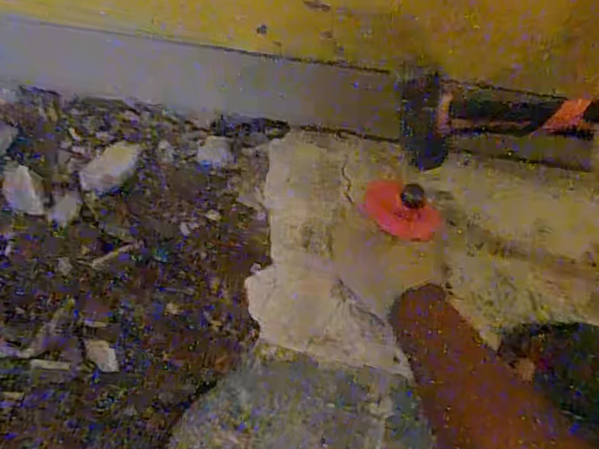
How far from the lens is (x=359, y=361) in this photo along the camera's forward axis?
1.810 ft

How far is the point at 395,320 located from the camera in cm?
57.9

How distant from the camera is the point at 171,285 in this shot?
2.074 ft

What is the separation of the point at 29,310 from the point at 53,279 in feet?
0.14

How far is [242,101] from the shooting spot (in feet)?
2.45

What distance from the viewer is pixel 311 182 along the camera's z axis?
0.69 meters

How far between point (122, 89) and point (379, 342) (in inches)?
19.92

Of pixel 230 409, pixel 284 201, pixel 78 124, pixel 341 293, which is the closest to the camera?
pixel 230 409

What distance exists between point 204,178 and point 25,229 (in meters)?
0.23

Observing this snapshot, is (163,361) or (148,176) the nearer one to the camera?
(163,361)

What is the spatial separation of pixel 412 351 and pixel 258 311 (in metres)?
0.17

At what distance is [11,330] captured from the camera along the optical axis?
0.58 m

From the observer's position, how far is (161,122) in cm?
75.9

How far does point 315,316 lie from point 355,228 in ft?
0.42

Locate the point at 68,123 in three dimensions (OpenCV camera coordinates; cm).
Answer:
(-32.3, -14.2, 75.2)

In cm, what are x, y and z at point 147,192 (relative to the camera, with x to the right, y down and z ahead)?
(-20.0, -4.3, 70.9)

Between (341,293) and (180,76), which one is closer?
(341,293)

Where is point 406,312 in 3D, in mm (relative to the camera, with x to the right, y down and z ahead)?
(117, 96, 585)

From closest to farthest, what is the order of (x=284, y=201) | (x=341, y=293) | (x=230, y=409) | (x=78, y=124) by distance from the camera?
(x=230, y=409) → (x=341, y=293) → (x=284, y=201) → (x=78, y=124)

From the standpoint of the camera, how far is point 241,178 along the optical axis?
28.35 inches

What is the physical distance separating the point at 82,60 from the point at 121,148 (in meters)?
0.15

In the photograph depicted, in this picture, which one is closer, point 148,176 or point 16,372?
point 16,372

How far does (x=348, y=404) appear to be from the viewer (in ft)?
1.72
